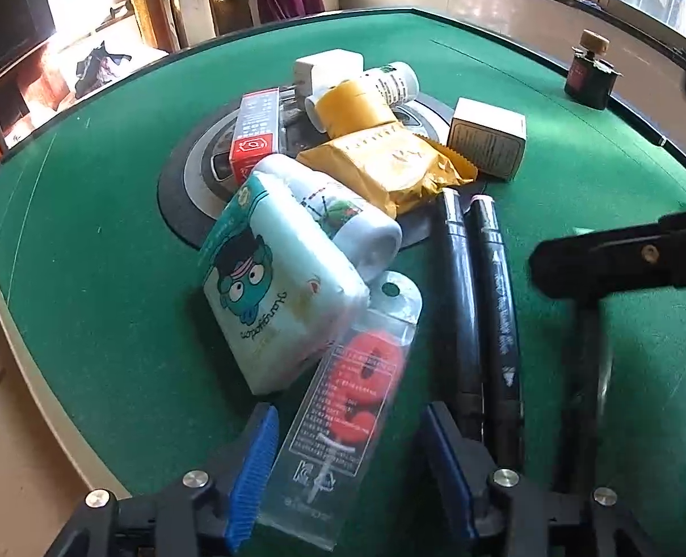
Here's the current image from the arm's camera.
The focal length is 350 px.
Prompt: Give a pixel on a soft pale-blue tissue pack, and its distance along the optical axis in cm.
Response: (278, 290), 11.6 centimetres

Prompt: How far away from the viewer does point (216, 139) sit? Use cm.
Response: 24.5 centimetres

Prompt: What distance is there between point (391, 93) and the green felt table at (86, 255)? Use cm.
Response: 23.3 centimetres

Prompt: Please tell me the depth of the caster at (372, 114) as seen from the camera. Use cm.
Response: no caster in this image

